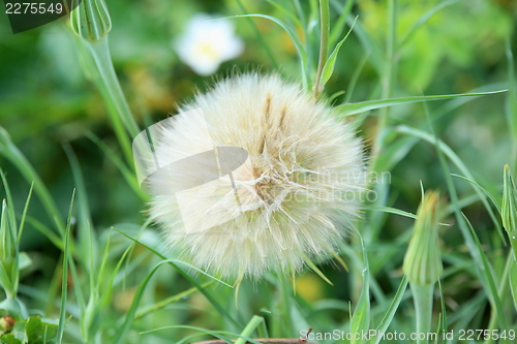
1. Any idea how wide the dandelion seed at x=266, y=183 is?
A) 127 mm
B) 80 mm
B
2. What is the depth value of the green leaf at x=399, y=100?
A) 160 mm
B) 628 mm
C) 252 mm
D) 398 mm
C
